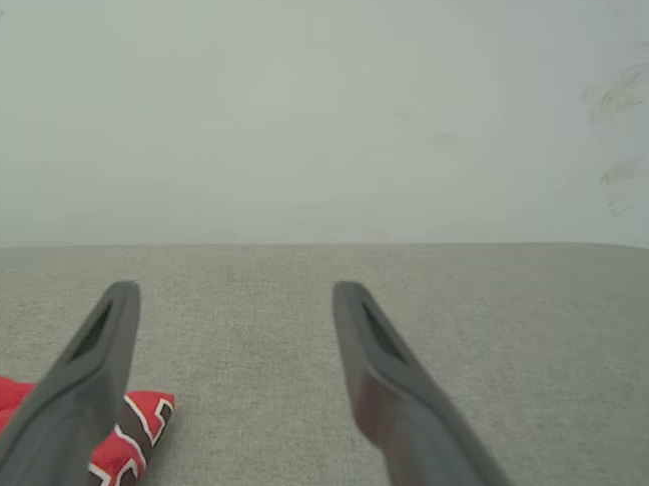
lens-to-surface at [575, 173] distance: 65.5cm
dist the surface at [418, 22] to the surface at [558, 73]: 16.8cm
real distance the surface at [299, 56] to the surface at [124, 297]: 54.8cm
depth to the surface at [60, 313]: 35.6cm
